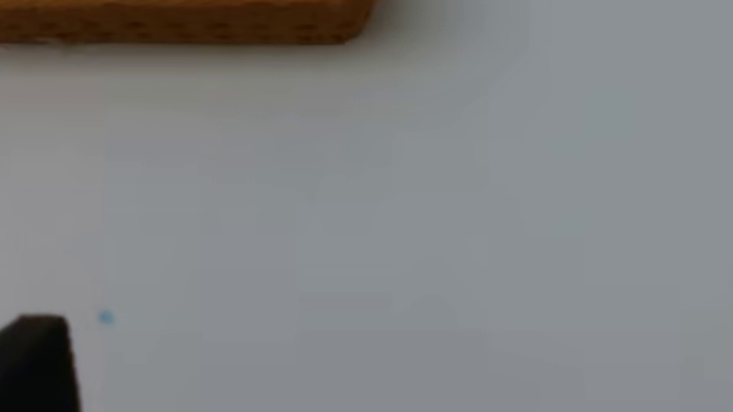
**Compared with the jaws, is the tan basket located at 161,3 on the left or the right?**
Left, as far as I can tell.

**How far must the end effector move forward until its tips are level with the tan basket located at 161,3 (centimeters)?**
Around 36.9 cm to go.

